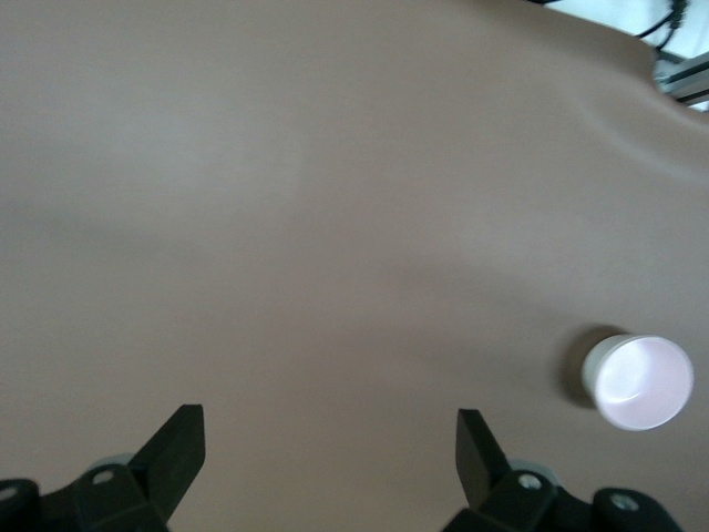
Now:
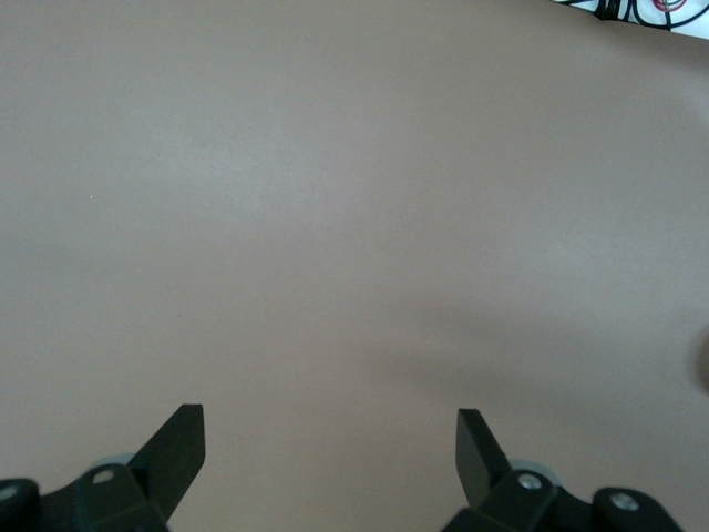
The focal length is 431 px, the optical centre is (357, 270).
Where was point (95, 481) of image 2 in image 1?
on the gripper
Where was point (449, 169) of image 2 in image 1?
[295, 149]
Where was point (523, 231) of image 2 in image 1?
[378, 222]
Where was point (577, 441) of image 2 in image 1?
[433, 450]
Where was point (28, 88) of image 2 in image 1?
out of view
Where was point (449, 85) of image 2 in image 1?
[296, 52]
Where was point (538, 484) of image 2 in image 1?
on the gripper
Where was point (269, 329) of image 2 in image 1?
[92, 325]
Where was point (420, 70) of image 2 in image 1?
[262, 31]
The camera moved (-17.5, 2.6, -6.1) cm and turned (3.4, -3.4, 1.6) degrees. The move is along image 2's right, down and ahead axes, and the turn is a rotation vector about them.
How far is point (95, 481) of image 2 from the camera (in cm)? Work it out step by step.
Same point in image 1: it moves with the camera, so can't triangulate
Depth ≈ 10.6 cm
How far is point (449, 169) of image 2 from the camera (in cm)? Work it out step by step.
Same point in image 1: (295, 149)
Lens distortion: small
Corrected for the turn = (295, 149) rotated by (-3.4, 3.4, -1.6) degrees = (319, 178)
Parallax in x = 319 − 449 = -130 px
Pixels from centre = 319 − 357 = -38 px
Depth = (focal length × move right − pixels from centre × move ahead) ÷ parallax = (431 × (-17.5) − (-38) × (-6.1)) ÷ (-130) = (-7542.5 − 231.8) ÷ (-130) = -7774.3 ÷ (-130) = 59.8 cm
